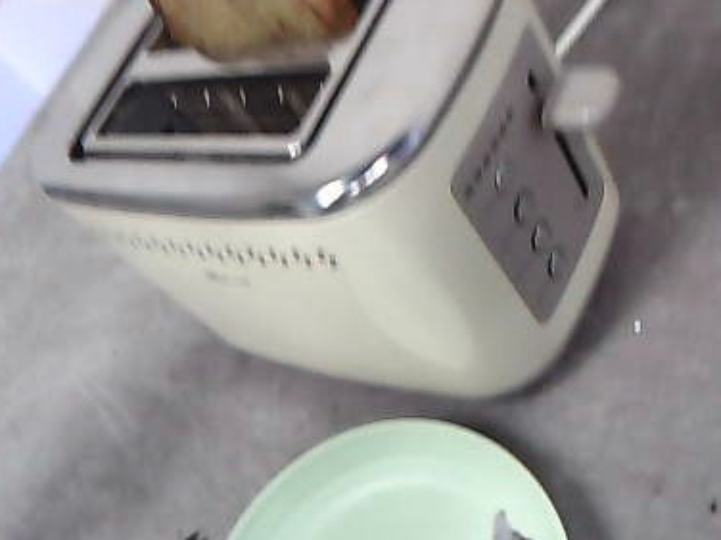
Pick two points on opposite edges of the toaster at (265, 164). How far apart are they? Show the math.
True size ~ 28.5 cm
Opposite edges: (33, 164), (604, 164)
Size in pixels = 604 - 33 = 571 px
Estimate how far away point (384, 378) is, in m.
0.465
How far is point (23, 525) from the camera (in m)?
0.604
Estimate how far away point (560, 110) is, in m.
0.350
